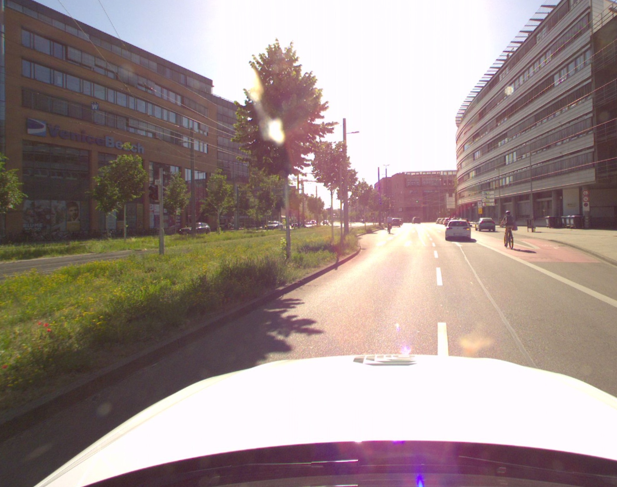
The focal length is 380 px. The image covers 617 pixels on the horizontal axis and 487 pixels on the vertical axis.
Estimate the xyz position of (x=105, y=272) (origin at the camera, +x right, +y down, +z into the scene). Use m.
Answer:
(-5.43, 0.74, 11.87)

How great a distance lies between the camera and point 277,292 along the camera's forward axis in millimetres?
7393

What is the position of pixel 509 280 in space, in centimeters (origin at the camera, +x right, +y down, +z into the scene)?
(474, 90, 832)

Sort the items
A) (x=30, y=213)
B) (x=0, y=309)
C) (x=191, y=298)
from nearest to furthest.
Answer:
(x=191, y=298), (x=0, y=309), (x=30, y=213)

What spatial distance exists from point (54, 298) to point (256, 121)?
20.4ft

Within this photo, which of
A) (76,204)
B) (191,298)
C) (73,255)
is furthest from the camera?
(76,204)

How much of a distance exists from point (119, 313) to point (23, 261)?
1530 cm

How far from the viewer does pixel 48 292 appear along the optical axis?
8.37 m

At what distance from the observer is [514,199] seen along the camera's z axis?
50286 mm

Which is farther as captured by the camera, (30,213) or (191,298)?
(30,213)

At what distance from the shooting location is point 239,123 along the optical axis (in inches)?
465

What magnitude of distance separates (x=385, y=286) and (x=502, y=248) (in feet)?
38.3

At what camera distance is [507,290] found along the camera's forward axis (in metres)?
7.21

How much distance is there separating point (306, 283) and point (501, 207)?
5712 cm

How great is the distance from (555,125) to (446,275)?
38.4m

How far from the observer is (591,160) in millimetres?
30862

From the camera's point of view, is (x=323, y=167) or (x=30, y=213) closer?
(x=323, y=167)

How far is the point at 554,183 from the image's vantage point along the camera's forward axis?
37.7 meters

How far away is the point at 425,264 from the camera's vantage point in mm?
11626

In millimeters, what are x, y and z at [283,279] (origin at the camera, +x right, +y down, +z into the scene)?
(-453, 740, 8411)

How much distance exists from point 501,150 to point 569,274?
51881 mm

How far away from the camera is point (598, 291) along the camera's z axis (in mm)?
6847

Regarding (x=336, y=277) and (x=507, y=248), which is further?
(x=507, y=248)
